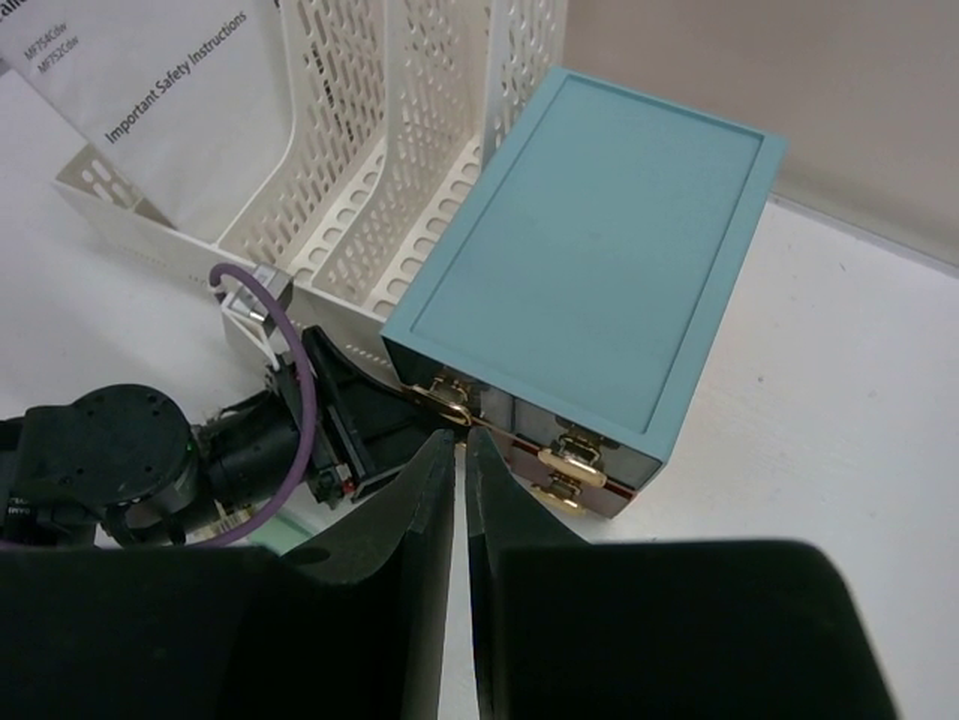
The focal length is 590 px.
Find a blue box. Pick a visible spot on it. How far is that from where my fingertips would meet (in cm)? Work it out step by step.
Where the fingertips would meet: at (461, 441), depth ≈ 14.9 cm
Blue box: at (564, 306), depth ≈ 32.2 cm
Forward = object depth − fingertip depth = 32.2 − 14.9 = 17.3 cm
Right of the fingertips ≈ 5.0 cm
Down from the fingertips ≈ -5.0 cm
Straight-line distance = √(forward² + right² + down²) = √(17.3² + 5.0² + (-5.0)²) = 18.7 cm
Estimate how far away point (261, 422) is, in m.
0.340
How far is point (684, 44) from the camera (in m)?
0.482
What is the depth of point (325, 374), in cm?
34.6
